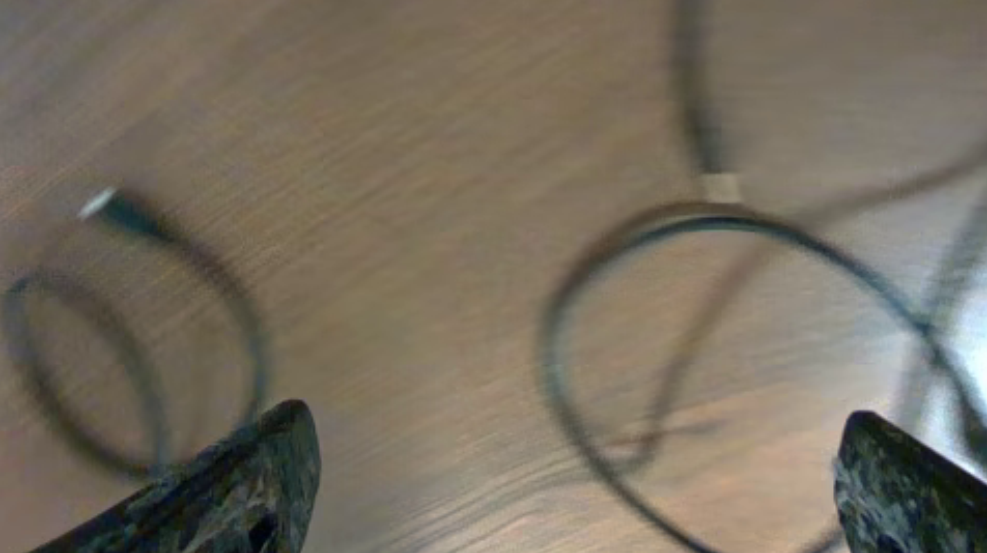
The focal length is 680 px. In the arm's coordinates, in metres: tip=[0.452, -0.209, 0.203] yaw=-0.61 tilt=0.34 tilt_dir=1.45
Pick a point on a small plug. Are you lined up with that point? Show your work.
Small plug: pixel (121, 210)
Going straight down, the gripper lands at: (663, 222)
Error right in the image ≈ -0.283 m
Error up in the image ≈ -0.004 m
Image right, in the arm's axes = (cos(yaw), sin(yaw)) = (cos(-0.61), sin(-0.61)) = (0.820, -0.573)
Image up, in the arm's axes = (-sin(yaw), cos(yaw)) = (0.573, 0.820)
Move = error right × image right + error up × image up = -0.283 × (0.820, -0.573) + (-0.004) × (0.573, 0.820) = (-0.234, 0.159) m
New position = tip + move = (0.452, -0.209) + (-0.234, 0.159) = (0.218, -0.050) m
Distance to move = √((-0.234)² + 0.159²) = 0.283 m
Lined up (within 0.02 m)? 0.283 ≥ 0.02, so no
